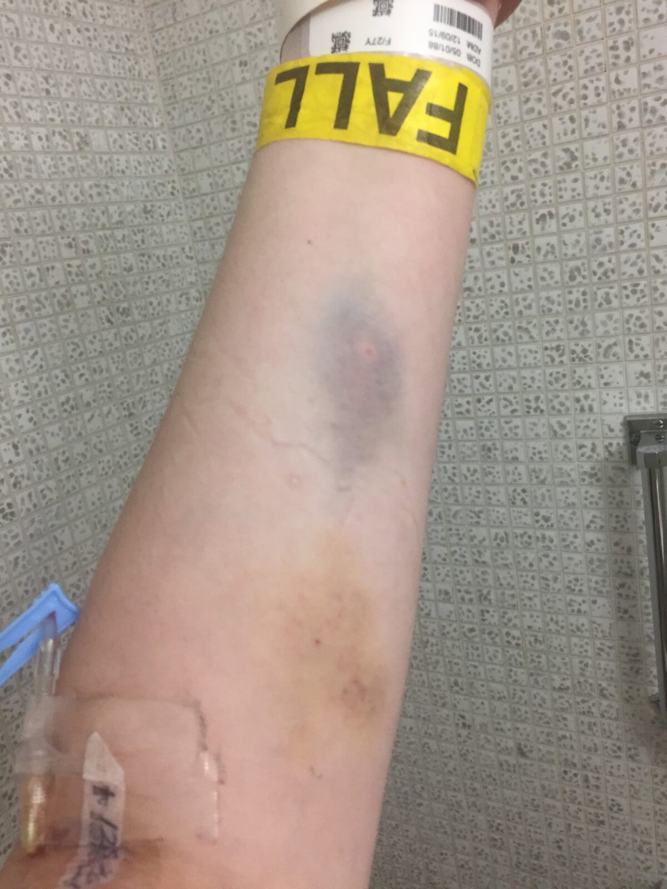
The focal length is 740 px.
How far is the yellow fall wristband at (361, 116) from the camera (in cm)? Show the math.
Edge pixels: (264, 91), (486, 125)
True span ≈ 6.6 cm
Apparent span = sqrt((486 - 264)^2 + (125 - 91)^2) = 225 px
Depth = focal length * true span / apparent span = 740 * 6.6 / 225 = 21.7 cm
